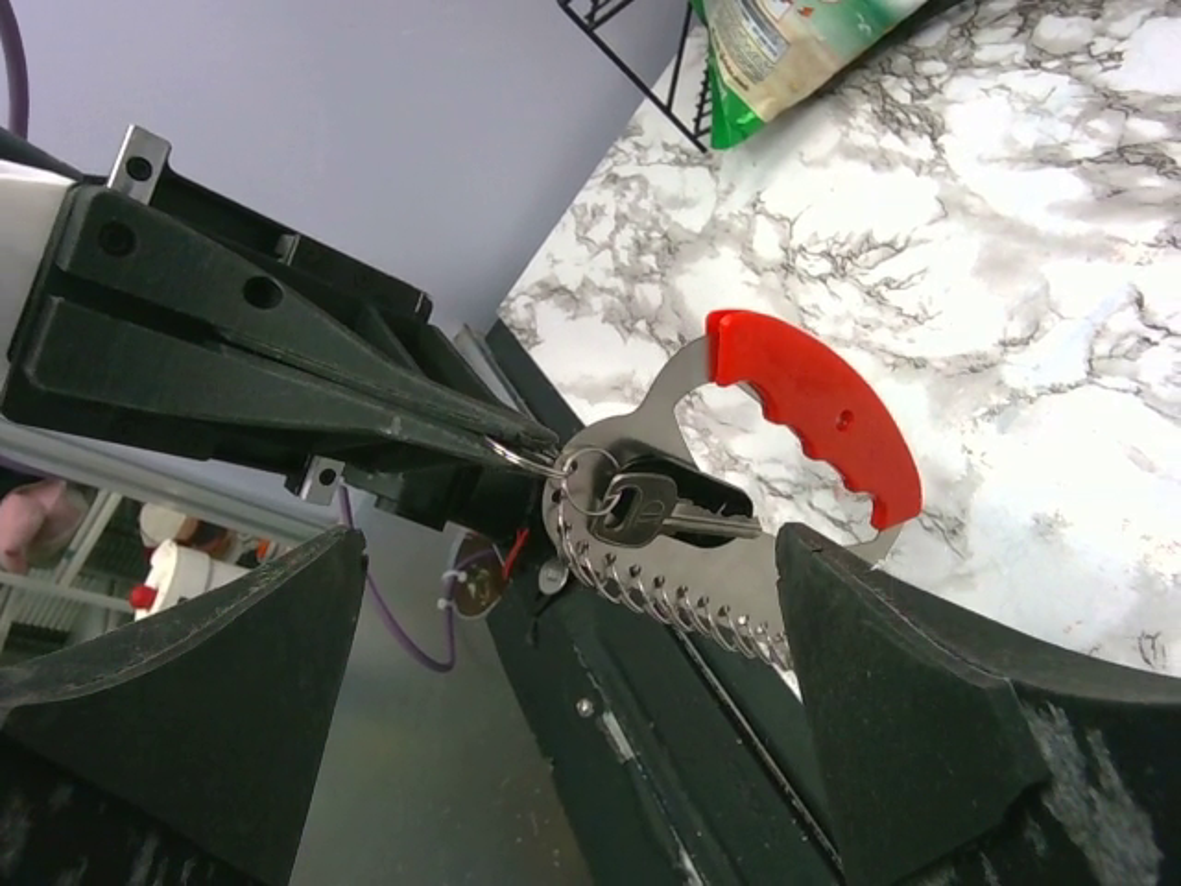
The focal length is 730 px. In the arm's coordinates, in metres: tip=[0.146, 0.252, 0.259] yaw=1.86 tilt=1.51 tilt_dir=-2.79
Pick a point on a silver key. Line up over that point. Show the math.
Silver key: at (654, 512)
Spot straight below the gripper: (997, 740)
Offset right in the image ≈ -0.007 m
Offset up in the image ≈ 0.026 m
Image right, in the arm's axes = (cos(yaw), sin(yaw)) = (cos(1.86), sin(1.86)) = (-0.285, 0.958)
Image up, in the arm's axes = (-sin(yaw), cos(yaw)) = (-0.958, -0.285)
Move = offset right × image right + offset up × image up = -0.007 × (-0.285, 0.958) + 0.026 × (-0.958, -0.285) = (-0.023, -0.014) m
Target = tip + move = (0.146, 0.252) + (-0.023, -0.014) = (0.123, 0.238) m
Distance to move = √((-0.023)² + (-0.014)²) = 0.027 m
Lined up before the move (within 0.02 m)? 0.027 ≥ 0.02, so no
